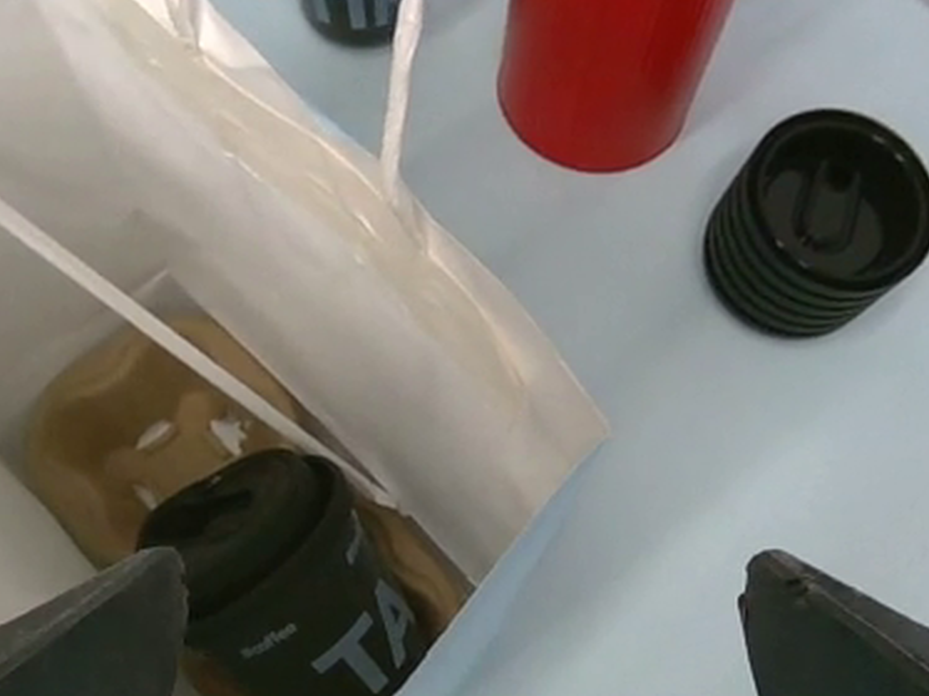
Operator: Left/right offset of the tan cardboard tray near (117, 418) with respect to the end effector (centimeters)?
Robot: 15.7cm to the left
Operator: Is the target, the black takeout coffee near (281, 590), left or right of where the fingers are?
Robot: Left
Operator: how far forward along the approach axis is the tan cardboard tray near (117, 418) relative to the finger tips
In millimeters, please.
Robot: 210mm
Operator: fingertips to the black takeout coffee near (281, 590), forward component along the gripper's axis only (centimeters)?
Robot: 9.2cm
